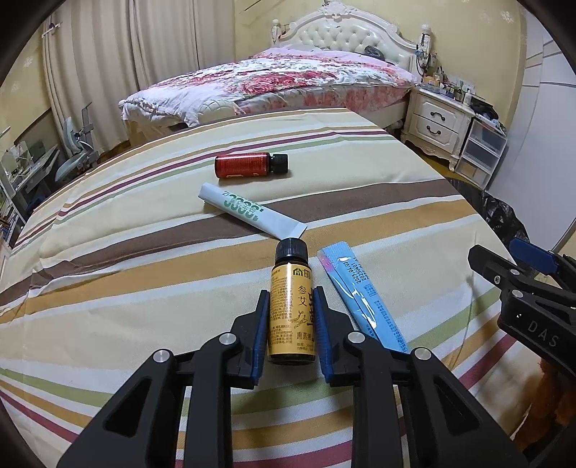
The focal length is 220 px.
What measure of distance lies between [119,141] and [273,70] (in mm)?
2305

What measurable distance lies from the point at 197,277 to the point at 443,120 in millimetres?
1862

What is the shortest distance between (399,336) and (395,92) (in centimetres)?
152.5

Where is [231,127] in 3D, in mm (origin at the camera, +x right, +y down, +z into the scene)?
(-93, -178, 304)

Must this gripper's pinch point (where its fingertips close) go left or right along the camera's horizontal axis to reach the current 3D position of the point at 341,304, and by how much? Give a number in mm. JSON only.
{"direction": "right", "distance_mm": 31}

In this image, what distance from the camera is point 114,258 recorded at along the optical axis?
0.492 ft

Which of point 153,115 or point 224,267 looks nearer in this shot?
point 224,267

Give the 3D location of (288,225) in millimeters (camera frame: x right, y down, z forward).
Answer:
(-2, -12, 164)

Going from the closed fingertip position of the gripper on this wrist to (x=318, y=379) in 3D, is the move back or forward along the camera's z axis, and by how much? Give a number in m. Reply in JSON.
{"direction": "back", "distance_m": 0.031}

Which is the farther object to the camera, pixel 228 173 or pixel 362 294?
pixel 228 173

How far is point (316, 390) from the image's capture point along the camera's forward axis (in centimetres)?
9.6

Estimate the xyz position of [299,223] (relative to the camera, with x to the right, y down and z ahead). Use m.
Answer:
(0.007, -0.014, 0.168)

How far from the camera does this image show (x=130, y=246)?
0.158 meters

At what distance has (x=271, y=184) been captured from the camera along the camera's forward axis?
0.201m

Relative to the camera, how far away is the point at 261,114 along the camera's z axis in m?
0.339

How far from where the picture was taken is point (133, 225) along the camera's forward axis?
174 millimetres

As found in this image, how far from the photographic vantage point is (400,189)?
19.4cm

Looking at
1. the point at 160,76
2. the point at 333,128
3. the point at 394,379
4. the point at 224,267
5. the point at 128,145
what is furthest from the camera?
the point at 128,145

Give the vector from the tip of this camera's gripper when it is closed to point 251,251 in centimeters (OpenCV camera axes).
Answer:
(-2.7, -2.8, 2.2)

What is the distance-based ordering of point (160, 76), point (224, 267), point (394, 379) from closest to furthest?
1. point (394, 379)
2. point (224, 267)
3. point (160, 76)

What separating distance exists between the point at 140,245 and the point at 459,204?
1.025 ft

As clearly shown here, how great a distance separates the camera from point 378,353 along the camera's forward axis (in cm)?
6.6

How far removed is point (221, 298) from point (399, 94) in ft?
5.335

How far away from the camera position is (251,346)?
0.076 m

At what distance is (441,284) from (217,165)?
21.6cm

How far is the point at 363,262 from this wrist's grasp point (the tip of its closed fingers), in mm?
55

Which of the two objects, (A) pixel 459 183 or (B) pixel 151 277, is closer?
(B) pixel 151 277
